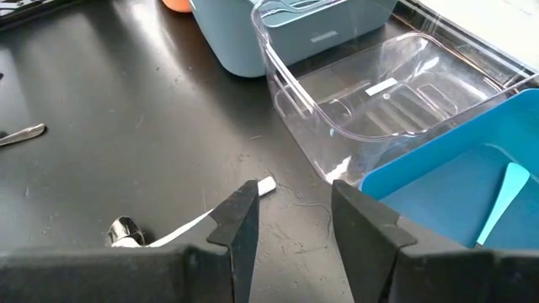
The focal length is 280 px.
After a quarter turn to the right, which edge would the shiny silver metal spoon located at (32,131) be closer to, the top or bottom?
top
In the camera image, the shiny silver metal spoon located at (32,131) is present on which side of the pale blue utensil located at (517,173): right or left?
left
